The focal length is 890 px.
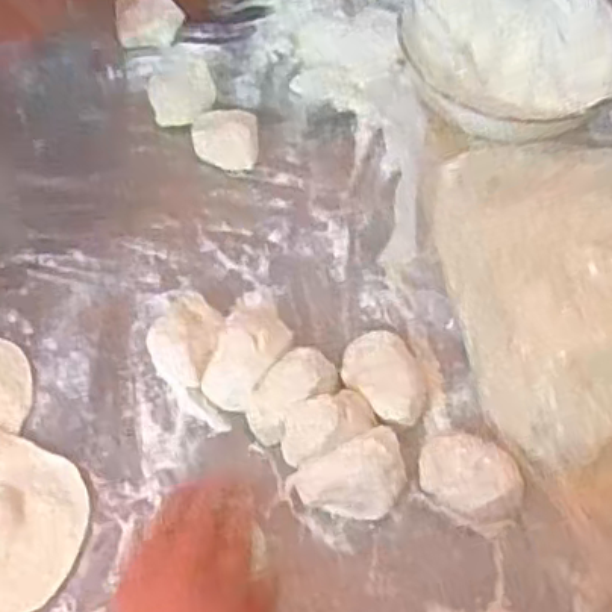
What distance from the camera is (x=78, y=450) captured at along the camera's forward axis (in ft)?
1.800

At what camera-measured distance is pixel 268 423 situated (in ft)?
1.792

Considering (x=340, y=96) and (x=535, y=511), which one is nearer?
(x=535, y=511)

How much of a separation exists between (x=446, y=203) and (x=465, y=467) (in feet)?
0.610

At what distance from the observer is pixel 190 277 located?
625 millimetres

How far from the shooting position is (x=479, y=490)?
51.9cm

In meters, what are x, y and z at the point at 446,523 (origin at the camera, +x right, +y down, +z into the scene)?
(0.084, 0.131, 0.535)

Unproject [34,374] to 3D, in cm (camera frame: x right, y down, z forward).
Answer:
(-17.4, 4.4, 57.6)

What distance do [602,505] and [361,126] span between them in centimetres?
34.2

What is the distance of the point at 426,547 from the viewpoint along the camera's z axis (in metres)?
0.527

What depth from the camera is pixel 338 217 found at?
2.147ft

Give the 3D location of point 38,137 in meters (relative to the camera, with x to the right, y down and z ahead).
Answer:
(-0.206, -0.130, 0.696)

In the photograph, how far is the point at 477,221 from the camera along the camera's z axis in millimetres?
580

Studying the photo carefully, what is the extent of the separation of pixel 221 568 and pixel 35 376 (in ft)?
0.641

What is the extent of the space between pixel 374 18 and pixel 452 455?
390mm

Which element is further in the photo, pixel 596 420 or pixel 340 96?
pixel 340 96

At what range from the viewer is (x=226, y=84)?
0.732 meters

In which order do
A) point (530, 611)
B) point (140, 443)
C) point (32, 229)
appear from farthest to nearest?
point (32, 229) → point (140, 443) → point (530, 611)

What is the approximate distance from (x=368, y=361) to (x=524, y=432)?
10.5cm

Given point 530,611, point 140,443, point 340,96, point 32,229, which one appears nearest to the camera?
point 530,611

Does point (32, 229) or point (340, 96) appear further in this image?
point (340, 96)

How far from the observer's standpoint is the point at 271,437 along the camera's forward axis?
1.794 ft

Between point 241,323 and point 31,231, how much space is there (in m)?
0.187
